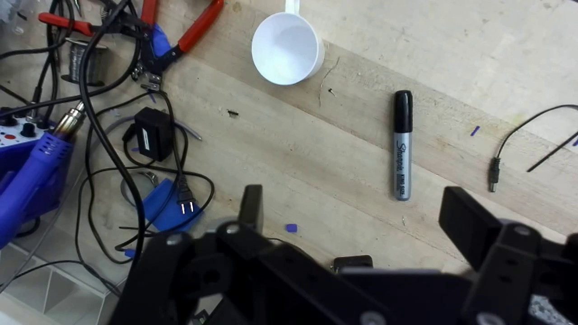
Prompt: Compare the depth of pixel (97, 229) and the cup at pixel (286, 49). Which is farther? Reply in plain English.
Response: Pixel (97, 229) is farther.

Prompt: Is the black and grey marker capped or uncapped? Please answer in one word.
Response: Capped

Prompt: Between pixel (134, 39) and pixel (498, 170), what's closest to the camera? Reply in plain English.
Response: That would be pixel (498, 170).

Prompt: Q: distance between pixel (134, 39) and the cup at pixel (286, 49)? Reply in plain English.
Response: Approximately 25.4 centimetres.

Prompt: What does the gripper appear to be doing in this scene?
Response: Hovering open over a cluttered workbench

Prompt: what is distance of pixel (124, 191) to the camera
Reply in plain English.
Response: About 53.2 centimetres from the camera.

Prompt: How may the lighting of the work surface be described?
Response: Bright, brightest toward the upper right

